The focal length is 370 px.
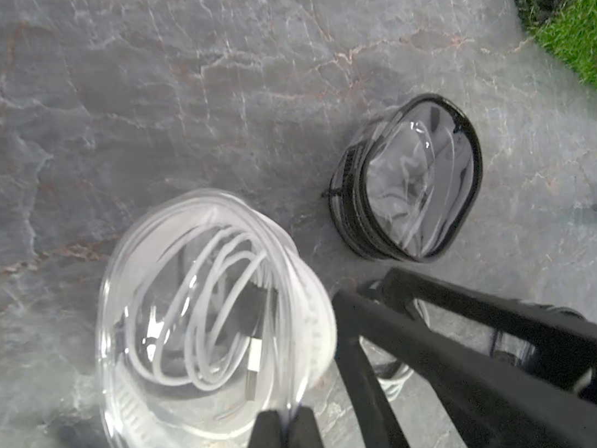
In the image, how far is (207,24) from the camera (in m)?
0.192

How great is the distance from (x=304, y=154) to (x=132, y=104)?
0.322 ft

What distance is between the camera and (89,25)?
160mm

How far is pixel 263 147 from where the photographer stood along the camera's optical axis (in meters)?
0.207

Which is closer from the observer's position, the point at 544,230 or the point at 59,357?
the point at 59,357

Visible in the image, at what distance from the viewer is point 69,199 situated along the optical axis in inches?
5.95

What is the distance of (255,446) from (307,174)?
161 millimetres

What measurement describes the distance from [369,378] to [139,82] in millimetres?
158

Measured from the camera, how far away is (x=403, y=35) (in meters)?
0.279

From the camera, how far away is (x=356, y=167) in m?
0.208

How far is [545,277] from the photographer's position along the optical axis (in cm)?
37.4

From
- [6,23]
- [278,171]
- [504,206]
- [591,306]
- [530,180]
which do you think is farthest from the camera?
[591,306]

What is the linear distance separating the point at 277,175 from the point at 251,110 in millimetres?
37

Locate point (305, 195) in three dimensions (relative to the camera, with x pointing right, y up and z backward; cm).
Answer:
(0.4, 1.6, -22.1)

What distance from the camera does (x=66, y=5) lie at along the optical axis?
0.155 m

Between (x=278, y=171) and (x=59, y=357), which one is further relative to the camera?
(x=278, y=171)

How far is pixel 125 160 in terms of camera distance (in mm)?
165

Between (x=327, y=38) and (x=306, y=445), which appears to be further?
(x=327, y=38)

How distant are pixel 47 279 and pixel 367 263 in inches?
7.03

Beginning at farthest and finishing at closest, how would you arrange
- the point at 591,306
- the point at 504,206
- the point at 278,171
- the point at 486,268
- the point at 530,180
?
1. the point at 591,306
2. the point at 530,180
3. the point at 504,206
4. the point at 486,268
5. the point at 278,171

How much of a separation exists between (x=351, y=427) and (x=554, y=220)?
30.0 centimetres

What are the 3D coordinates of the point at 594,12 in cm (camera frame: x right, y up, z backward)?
(27.2, 18.4, -36.1)

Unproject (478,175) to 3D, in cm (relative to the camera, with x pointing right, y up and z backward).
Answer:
(11.4, 2.9, -24.5)
